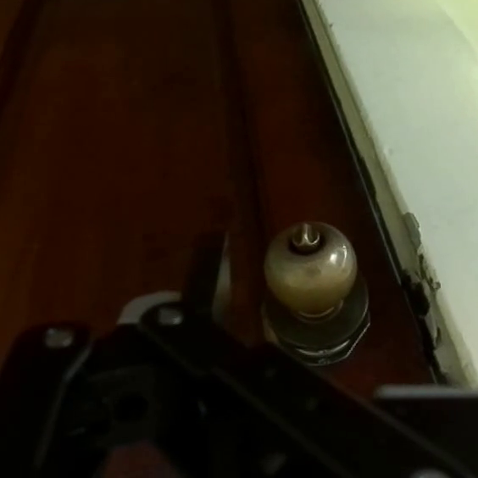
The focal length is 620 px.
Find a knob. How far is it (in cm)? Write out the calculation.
Pixel: (309, 263)
Edges: (271, 243), (349, 292)
Size in the image = √((349 - 271)² + (292 - 243)²) = 92 px
Physical size ≈ 5.2 cm
Depth = focal length · physical size / size in the image = 620 · 5.2 / 92 = 35.0 cm
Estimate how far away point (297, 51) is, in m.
0.665
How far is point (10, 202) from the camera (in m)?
0.571
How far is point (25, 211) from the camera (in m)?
0.559
